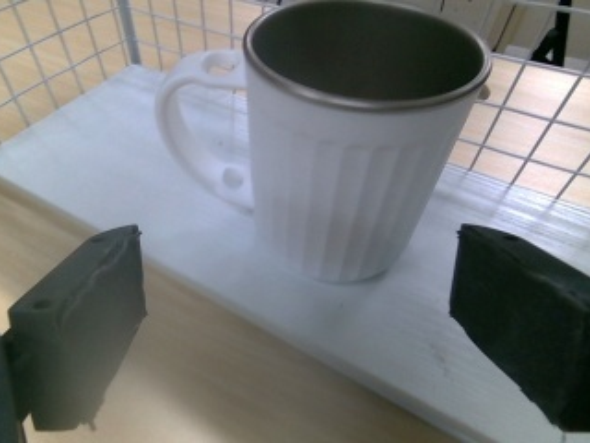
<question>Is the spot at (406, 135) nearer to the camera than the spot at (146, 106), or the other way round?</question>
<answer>The spot at (406, 135).</answer>
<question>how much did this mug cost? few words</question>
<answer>Can't tell from the photo</answer>
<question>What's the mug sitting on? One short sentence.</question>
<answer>It's on a flat white board with wire mesh behind it.</answer>
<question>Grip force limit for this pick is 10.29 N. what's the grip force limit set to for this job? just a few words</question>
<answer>10.29 N</answer>
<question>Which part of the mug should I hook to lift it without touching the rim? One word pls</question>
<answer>Handle</answer>
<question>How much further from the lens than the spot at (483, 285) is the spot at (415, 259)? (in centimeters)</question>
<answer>11.7 cm.</answer>
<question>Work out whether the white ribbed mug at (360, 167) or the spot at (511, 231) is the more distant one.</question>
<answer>The spot at (511, 231).</answer>
